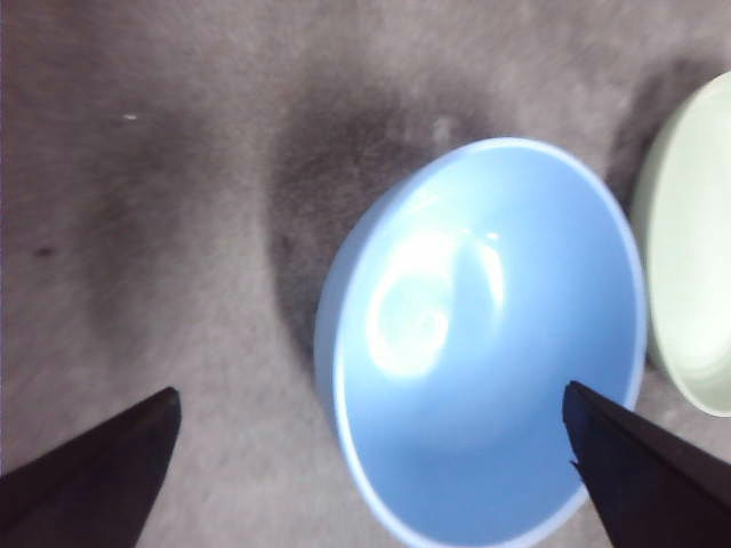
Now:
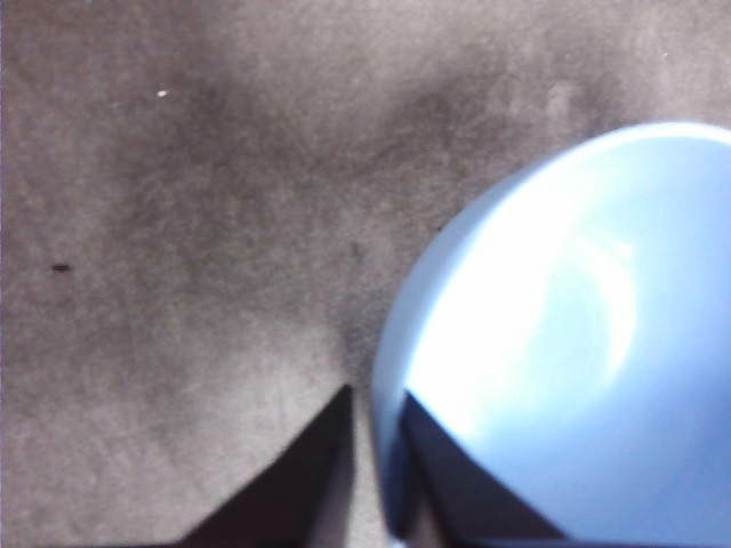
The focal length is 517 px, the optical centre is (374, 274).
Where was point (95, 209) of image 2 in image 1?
[74, 205]
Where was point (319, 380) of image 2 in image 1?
[256, 349]
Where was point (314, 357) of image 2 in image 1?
[253, 330]
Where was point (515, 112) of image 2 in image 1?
[408, 138]
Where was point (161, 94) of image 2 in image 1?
[130, 117]
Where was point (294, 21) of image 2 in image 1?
[233, 65]
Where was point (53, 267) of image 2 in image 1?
[38, 252]
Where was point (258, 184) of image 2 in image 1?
[206, 188]
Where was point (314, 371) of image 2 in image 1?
[253, 342]
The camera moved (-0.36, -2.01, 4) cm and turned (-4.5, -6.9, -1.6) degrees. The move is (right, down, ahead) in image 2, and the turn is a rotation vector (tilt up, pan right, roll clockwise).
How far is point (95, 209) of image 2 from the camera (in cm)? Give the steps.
Match in image 1: (74, 205)
Lens distortion: small
With the camera's turn undone = (74, 205) rotated by (4.5, 6.9, 1.6) degrees = (151, 161)
Parallax in x = 151 - 95 = 56 px
Pixels from centre = 151 - 374 = -223 px
Depth = (focal length * move right - pixels from centre * move ahead) / parallax = (517 * (-0.36) - (-223) * 4) / 56 = (-186.12 - (-892)) / 56 = 705.88 / 56 = 12.6 cm
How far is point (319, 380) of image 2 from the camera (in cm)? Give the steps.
Match in image 1: (256, 349)
Lens distortion: small
With the camera's turn undone = (256, 349) rotated by (4.5, 6.9, 1.6) degrees = (319, 304)
Parallax in y = 304 - 380 = -76 px
Pixels from centre = 304 - 274 = 30 px
Depth = (focal length * move down - pixels from centre * move ahead) / parallax = (517 * (-2.01) - 30 * 4) / (-76) = (-1039.17 - 120) / (-76) = -1159.17 / (-76) = 15.3 cm
